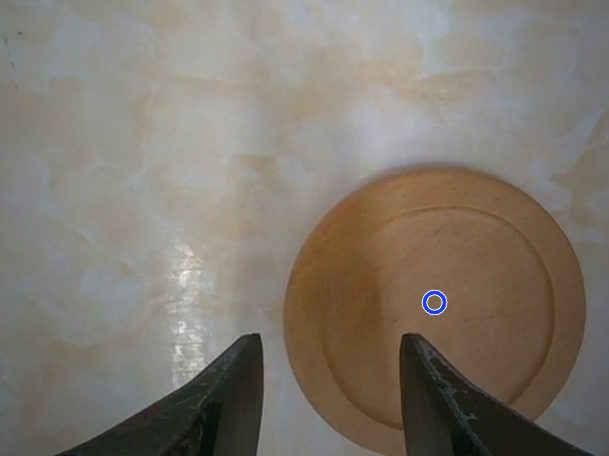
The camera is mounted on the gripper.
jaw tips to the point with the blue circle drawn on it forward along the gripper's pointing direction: 2.6cm
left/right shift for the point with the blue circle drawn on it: 3.0cm to the right
